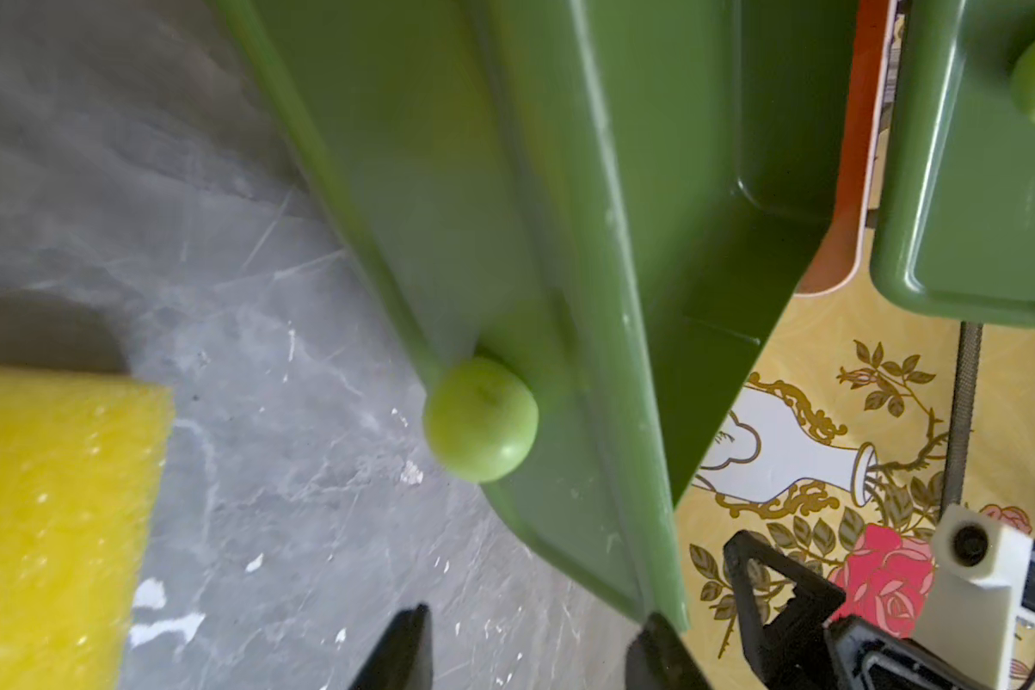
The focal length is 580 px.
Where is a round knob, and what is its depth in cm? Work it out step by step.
Location: (480, 422)
Edges: (438, 461), (523, 380)
Apparent size = √((523 - 438)² + (461 - 380)²) = 117 px
Physical size ≈ 2.3 cm
Depth = focal length × physical size / apparent size = 580 × 2.3 / 117 = 11.4 cm
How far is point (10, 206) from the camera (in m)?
0.11
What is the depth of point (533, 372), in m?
0.11
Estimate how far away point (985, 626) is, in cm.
26.3
